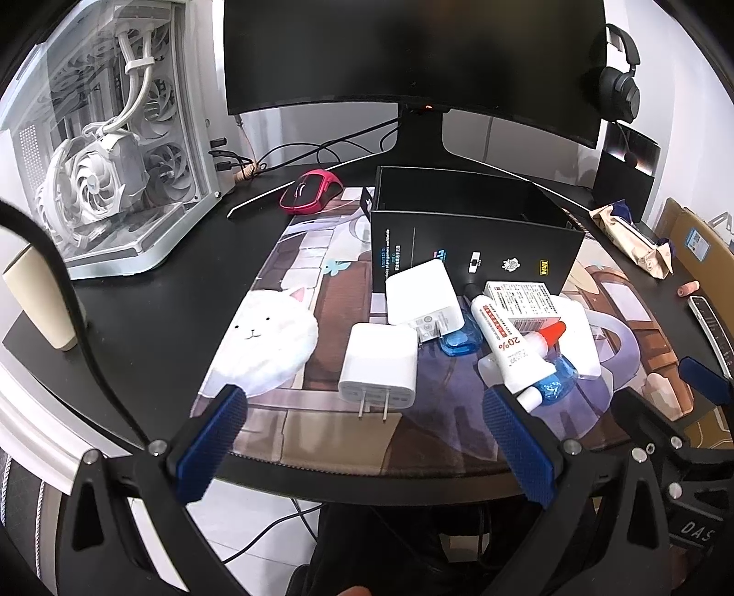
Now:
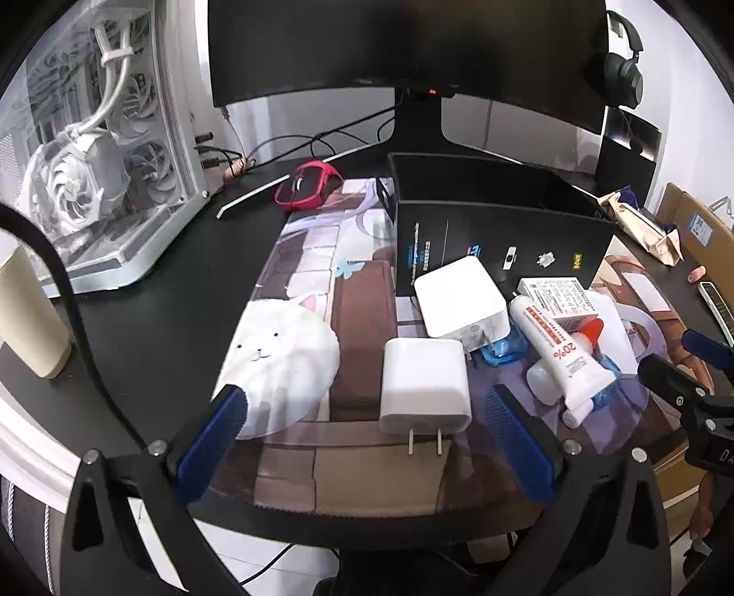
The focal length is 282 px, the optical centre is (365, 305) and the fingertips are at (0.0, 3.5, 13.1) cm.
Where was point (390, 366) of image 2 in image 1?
[351, 345]
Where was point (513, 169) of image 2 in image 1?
[494, 182]
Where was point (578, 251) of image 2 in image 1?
[545, 258]
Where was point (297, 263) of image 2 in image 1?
[293, 261]
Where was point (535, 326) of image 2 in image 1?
[487, 321]
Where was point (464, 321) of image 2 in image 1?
[419, 313]
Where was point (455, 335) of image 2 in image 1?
[411, 324]
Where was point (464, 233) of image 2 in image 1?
[433, 239]
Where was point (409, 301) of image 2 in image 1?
[383, 297]
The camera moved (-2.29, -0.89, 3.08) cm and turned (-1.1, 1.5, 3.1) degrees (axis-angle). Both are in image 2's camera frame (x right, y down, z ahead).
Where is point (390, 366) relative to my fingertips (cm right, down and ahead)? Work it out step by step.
In image 1: (351, 345)
Lens distortion: small
Corrected for the turn = (351, 345) rotated by (1.1, -1.5, -3.1) degrees = (346, 340)
Disparity in x = 346 - 390 = -44 px
Pixels from centre = 346 - 365 = -19 px
Depth = (focal length * move right - pixels from centre * move ahead) / disparity = (282 * (-2.29) - (-19) * 3.08) / (-44) = (-645.78 - (-58.52)) / (-44) = -587.26 / (-44) = 13.3 cm
Right of the camera = (x - centre x) * depth / focal length = (390 - 365) * 13.3 / 282 = 1.2 cm
Down from the camera = (y - centre y) * depth / focal length = (366 - 305) * 13.3 / 282 = 2.9 cm
Offset = (right, down, depth) - fingertips = (1.2, 2.9, 13.3) - (0.0, 3.5, 13.1) = (1.2, -0.6, 0.2) cm
Is that point where the fingertips would close? yes
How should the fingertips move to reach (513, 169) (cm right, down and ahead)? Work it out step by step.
In image 1: (494, 182)
Lens distortion: too large to triangulate
Depth by eye ≈ 23.6 cm
Right of the camera ≈ 15.2 cm
Down from the camera ≈ -13.9 cm
Offset = (right, down, depth) - fingertips = (15.2, -13.9, 23.6) - (0.0, 3.5, 13.1) = (15.2, -17.4, 10.5) cm
Is that point where the fingertips would close? no
